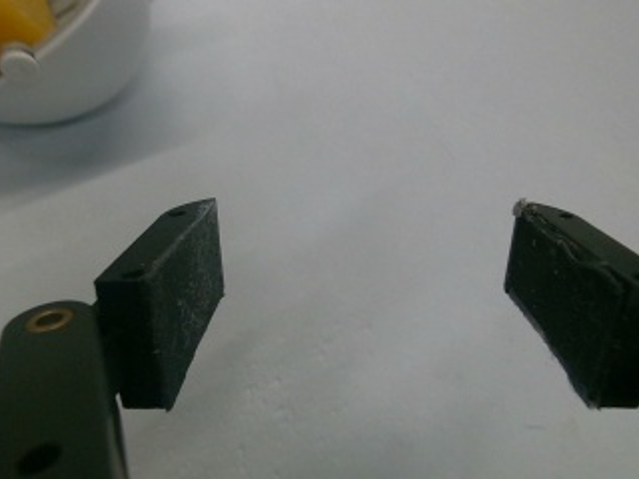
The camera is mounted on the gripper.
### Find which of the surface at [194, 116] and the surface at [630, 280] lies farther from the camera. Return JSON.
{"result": "surface at [194, 116]"}

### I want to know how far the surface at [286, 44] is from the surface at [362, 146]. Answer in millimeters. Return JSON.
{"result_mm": 68}

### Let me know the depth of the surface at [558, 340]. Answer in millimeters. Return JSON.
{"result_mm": 86}

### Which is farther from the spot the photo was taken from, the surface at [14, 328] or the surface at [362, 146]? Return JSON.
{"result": "surface at [362, 146]"}

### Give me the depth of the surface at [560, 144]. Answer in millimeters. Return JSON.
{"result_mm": 212}

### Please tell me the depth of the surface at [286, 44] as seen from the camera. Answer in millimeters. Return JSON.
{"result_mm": 214}

